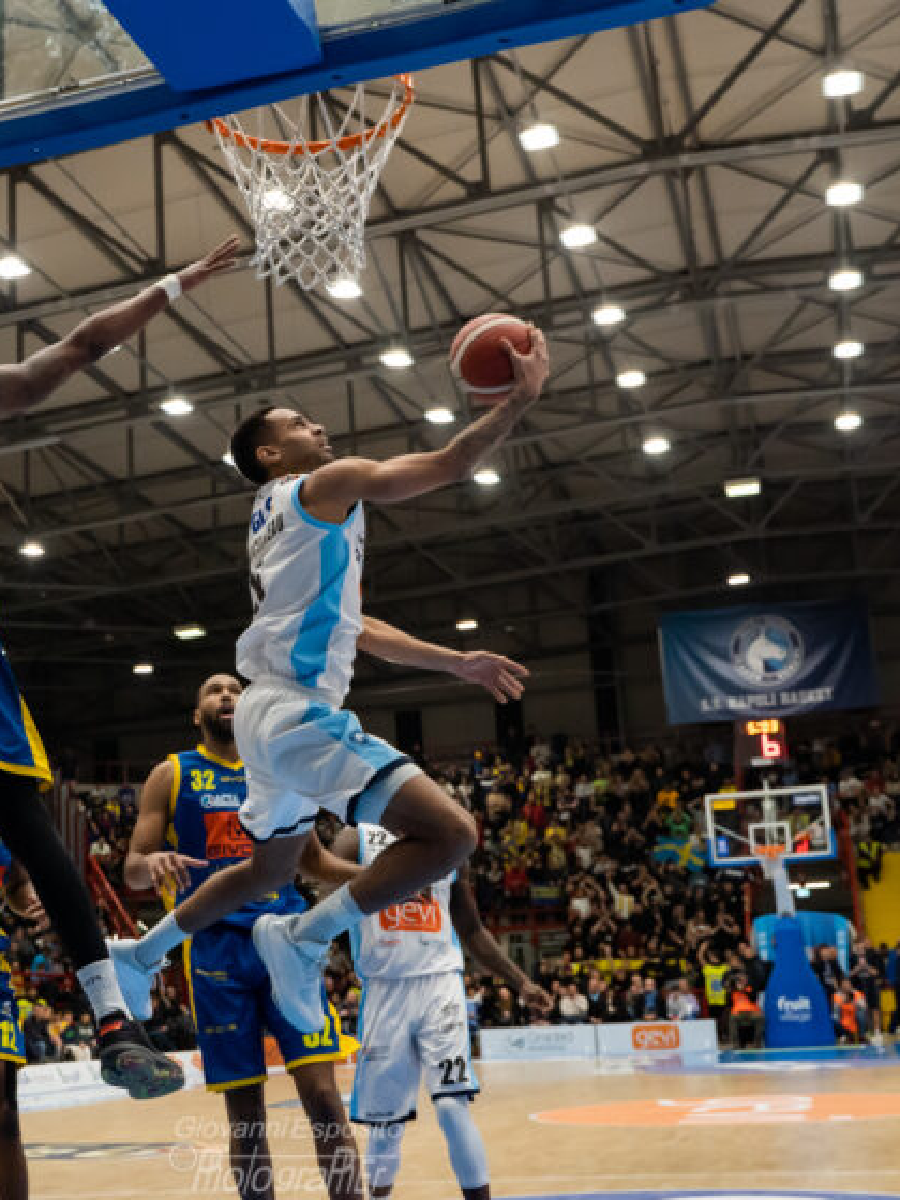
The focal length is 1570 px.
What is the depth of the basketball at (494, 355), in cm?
494.9
